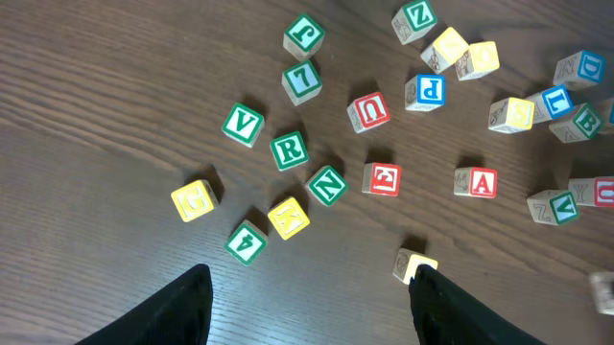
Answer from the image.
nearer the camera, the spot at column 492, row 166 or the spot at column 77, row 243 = spot at column 77, row 243
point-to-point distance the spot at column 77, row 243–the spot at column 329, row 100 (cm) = 29.0
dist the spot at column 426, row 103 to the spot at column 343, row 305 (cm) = 22.6
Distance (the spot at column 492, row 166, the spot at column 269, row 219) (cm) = 25.8
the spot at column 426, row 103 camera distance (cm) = 31.4
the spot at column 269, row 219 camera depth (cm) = 32.2
